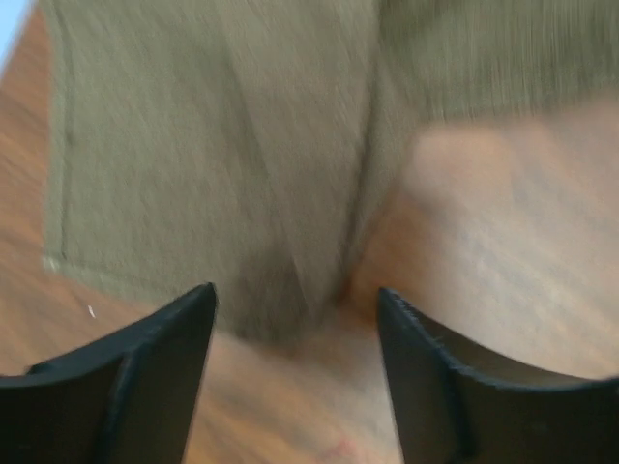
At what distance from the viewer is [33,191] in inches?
7.34

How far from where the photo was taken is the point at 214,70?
0.162 m

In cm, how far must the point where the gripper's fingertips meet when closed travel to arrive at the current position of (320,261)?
2.2

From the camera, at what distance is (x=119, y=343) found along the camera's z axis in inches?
3.47

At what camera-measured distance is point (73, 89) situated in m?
0.174

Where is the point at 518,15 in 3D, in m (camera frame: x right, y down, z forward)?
(0.076, -0.082, 0.139)

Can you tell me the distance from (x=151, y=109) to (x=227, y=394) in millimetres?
137

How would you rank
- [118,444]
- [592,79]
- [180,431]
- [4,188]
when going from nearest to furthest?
[118,444] < [180,431] < [592,79] < [4,188]

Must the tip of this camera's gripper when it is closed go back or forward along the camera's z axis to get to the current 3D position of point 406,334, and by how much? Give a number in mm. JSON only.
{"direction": "back", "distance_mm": 44}

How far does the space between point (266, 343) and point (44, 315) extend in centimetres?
12.0

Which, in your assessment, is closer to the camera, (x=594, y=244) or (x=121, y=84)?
(x=594, y=244)

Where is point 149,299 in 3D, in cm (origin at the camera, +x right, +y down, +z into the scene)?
(-8.0, 3.1, 18.0)

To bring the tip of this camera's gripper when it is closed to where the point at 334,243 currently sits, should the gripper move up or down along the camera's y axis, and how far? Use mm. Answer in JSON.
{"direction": "up", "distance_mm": 21}

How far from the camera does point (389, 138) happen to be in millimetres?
152

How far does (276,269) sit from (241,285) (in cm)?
1.9

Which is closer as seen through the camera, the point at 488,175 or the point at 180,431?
the point at 180,431

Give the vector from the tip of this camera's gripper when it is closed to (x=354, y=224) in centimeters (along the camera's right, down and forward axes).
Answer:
(2.4, -2.9, 0.9)

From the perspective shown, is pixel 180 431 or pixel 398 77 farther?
pixel 398 77

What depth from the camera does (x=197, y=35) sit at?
16.2cm

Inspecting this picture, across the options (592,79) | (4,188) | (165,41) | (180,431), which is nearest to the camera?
(180,431)

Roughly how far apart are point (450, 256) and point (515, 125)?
0.184ft

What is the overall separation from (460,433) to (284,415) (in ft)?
0.406

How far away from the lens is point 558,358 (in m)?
0.149

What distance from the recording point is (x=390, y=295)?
13.5cm

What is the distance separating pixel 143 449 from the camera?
0.087 m

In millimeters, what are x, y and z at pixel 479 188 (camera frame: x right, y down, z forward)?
(64, -19, 147)

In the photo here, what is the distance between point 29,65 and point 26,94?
0.014 meters
